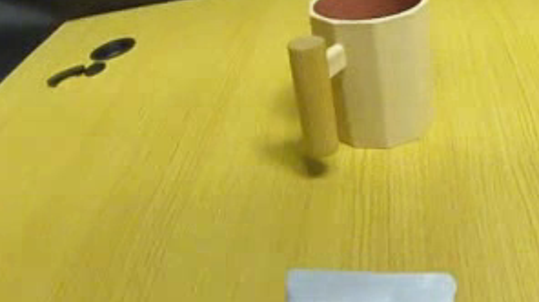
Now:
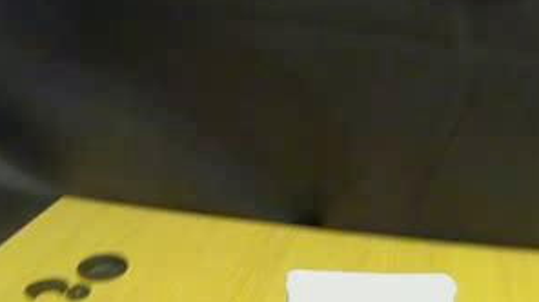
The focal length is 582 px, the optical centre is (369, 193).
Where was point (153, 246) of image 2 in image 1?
[155, 26]
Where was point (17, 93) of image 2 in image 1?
out of view
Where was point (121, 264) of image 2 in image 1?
[128, 43]
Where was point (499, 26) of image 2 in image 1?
out of view
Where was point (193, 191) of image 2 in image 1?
out of view
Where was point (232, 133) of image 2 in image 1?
out of view
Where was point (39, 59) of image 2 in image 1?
out of view
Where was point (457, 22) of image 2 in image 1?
out of view
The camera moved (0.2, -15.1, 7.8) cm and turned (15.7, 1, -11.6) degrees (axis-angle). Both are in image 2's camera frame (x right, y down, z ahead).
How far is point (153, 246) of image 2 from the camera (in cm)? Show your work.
Same point in image 1: (155, 26)
Lens distortion: too large to triangulate
Depth ≈ 58.0 cm
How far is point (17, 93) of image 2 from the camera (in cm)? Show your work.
Same point in image 1: out of view, so can't triangulate
Depth ≈ 54.0 cm
